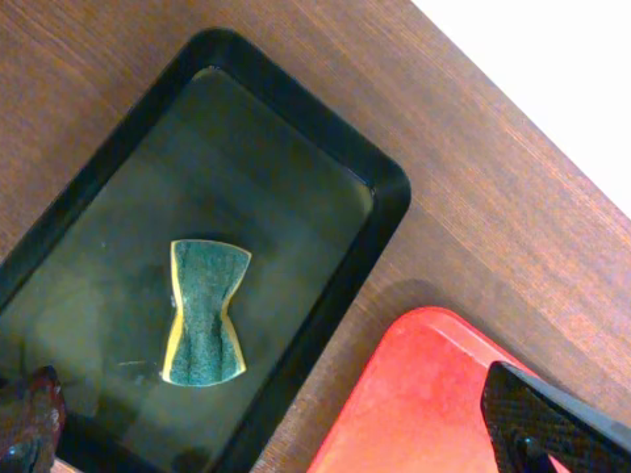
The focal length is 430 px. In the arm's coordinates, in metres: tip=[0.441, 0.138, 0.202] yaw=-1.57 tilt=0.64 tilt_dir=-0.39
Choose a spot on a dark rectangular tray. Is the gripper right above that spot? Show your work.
Dark rectangular tray: pixel (232, 164)
Where the gripper would land: (194, 325)
Offset right in the picture ≈ 0.026 m
Offset up in the picture ≈ 0.115 m
Picture right, in the arm's axes = (cos(yaw), sin(yaw)) = (cos(-1.57), sin(-1.57)) = (0.001, -1.000)
Picture up, in the arm's axes = (-sin(yaw), cos(yaw)) = (1.000, 0.001)
Move = offset right · picture right + offset up · picture up = 0.026 · (0.001, -1.000) + 0.115 · (1.000, 0.001) = (0.115, -0.026) m
New position = tip + move = (0.441, 0.138) + (0.115, -0.026) = (0.556, 0.112) m
Length of the move = √(0.115² + (-0.026)²) = 0.118 m
Lined up (within 0.02 m)? 0.118 ≥ 0.02, so no
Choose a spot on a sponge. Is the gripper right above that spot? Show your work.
Sponge: pixel (203, 360)
Where the gripper would land: (194, 325)
Offset right in the picture ≈ 0.007 m
Offset up in the picture ≈ -0.022 m
Picture right, in the arm's axes = (cos(yaw), sin(yaw)) = (cos(-1.57), sin(-1.57)) = (0.001, -1.000)
Picture up, in the arm's axes = (-sin(yaw), cos(yaw)) = (1.000, 0.001)
Move = offset right · picture right + offset up · picture up = 0.007 · (0.001, -1.000) + (-0.022) · (1.000, 0.001) = (-0.022, -0.007) m
New position = tip + move = (0.441, 0.138) + (-0.022, -0.007) = (0.419, 0.131) m
Length of the move = √((-0.022)² + (-0.007)²) = 0.023 m
Lined up (within 0.02 m)? 0.023 ≥ 0.02, so no
